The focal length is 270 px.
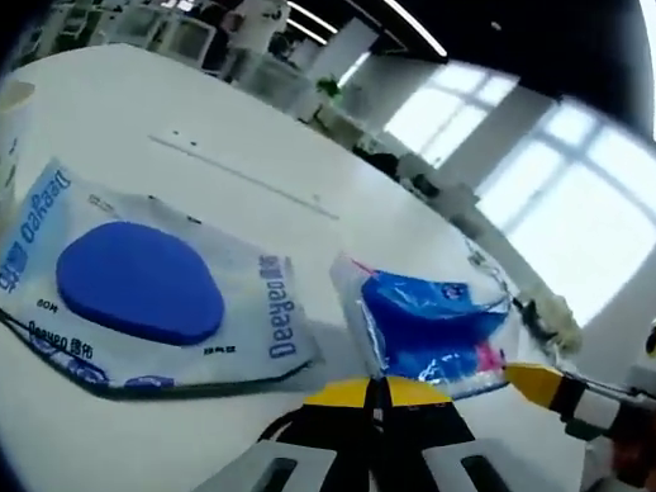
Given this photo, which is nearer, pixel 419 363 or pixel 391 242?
pixel 419 363

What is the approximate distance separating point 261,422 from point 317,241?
21.2 centimetres

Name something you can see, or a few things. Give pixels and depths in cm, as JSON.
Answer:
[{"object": "small blue pack", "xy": [429, 327], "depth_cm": 14.4}, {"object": "white table", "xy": [242, 154], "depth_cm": 36.5}]

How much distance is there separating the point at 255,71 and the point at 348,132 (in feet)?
4.95

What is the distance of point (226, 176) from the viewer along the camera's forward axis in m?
0.29

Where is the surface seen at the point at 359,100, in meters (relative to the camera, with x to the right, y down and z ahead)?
(0.542, -3.037, 5.036)

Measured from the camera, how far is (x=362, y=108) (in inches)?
189.02

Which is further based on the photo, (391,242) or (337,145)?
(337,145)

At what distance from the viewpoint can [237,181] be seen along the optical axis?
29.8 centimetres

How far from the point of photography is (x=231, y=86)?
0.69 meters

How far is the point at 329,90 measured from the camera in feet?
9.92

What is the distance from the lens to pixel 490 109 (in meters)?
2.54

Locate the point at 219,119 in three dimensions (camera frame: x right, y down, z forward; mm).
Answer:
(-201, -225, 420)

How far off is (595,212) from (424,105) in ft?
9.65

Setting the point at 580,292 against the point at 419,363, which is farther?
the point at 580,292

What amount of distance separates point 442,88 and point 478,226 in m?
2.47

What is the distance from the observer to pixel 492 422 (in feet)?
0.71

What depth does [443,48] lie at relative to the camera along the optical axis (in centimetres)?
308.9
